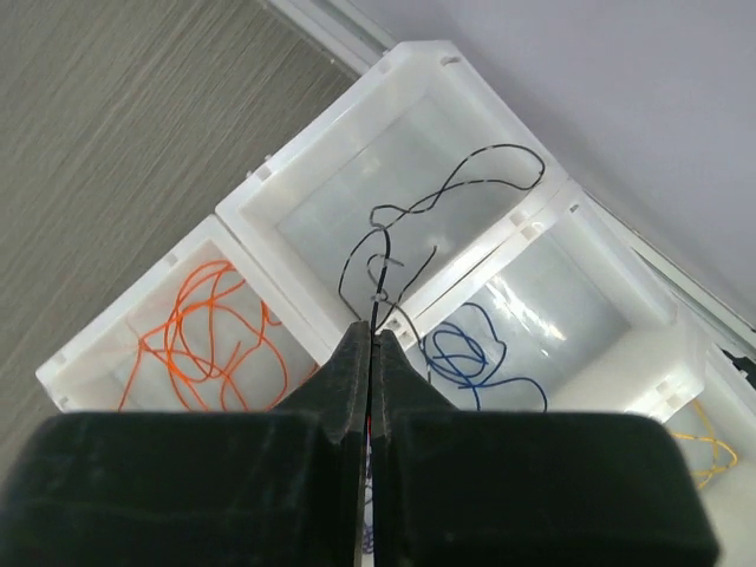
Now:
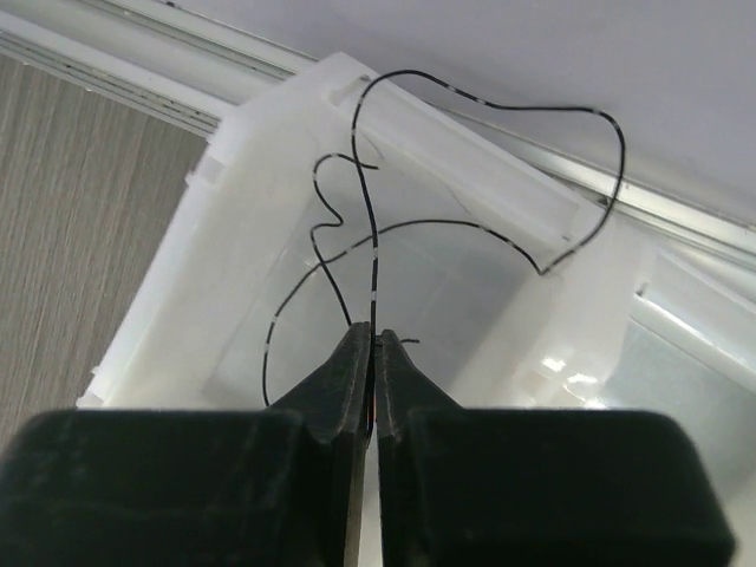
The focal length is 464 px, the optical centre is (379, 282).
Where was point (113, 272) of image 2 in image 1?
[237, 129]
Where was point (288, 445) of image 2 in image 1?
on the gripper
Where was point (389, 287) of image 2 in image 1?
[424, 190]
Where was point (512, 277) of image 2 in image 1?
[500, 204]
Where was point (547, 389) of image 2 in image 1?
[522, 224]
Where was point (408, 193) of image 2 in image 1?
[454, 137]
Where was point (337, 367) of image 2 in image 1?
on the gripper
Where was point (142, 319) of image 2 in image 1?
[313, 134]
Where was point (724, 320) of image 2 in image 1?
[608, 239]
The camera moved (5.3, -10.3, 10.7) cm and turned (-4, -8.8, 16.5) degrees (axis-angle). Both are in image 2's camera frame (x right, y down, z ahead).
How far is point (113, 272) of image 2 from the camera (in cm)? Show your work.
Same point in image 1: (237, 129)
Lens distortion: small
Corrected for the turn = (237, 129) rotated by (4, 8.8, -16.5) degrees = (268, 136)
Parallax in x = 268 - 113 = 155 px
Pixels from centre = 268 - 379 = -111 px
Depth = (focal length × move right - pixels from centre × move ahead) / parallax = (464 × 5.3 - (-111) × 10.7) / 155 = (2459.2 - (-1187.7)) / 155 = 3646.9 / 155 = 23.5 cm
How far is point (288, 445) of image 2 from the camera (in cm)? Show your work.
Same point in image 1: it moves with the camera, so can't triangulate
Depth ≈ 3.5 cm
